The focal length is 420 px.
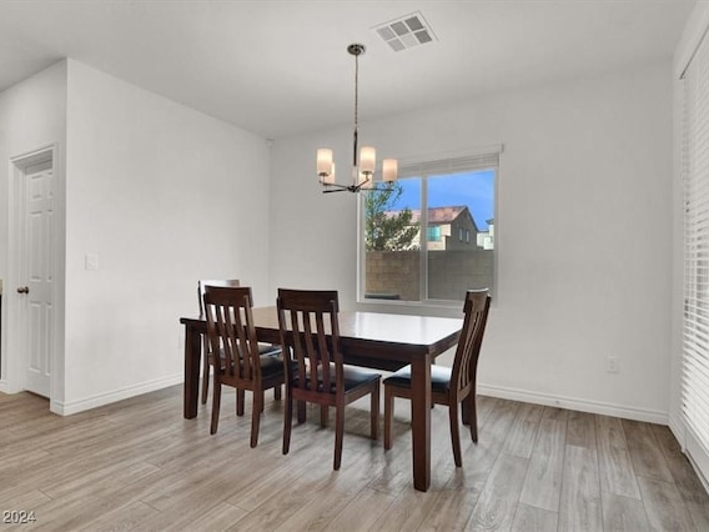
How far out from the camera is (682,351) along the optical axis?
8.51 feet

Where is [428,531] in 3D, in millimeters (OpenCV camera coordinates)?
(313, 1115, 1752)

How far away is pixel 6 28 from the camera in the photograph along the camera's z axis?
276 cm

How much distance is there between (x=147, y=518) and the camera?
1858 millimetres

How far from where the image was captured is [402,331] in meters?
2.53

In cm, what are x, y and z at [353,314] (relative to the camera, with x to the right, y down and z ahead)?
(0, 38, 334)

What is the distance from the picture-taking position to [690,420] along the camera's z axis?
2.28 metres

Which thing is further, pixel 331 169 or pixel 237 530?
pixel 331 169

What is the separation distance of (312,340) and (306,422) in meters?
0.87

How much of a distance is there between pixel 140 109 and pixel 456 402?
3.50 m

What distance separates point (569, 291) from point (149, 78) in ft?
12.5

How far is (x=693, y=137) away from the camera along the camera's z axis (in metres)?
2.41

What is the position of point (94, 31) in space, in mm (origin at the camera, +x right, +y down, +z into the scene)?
(-1713, -1542, 2805)

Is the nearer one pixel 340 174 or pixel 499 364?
pixel 499 364

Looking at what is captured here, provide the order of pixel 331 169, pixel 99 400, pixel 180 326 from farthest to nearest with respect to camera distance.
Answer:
1. pixel 180 326
2. pixel 99 400
3. pixel 331 169

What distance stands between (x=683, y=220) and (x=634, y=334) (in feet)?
3.01

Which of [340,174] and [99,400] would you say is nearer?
[99,400]

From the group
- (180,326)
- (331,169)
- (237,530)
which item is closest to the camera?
(237,530)

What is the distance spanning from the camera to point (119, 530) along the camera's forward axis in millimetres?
1783

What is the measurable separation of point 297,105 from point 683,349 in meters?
3.58

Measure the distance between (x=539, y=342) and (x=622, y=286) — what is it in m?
0.75

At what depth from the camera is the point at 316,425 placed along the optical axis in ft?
9.61

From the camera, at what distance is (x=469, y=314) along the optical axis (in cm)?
218
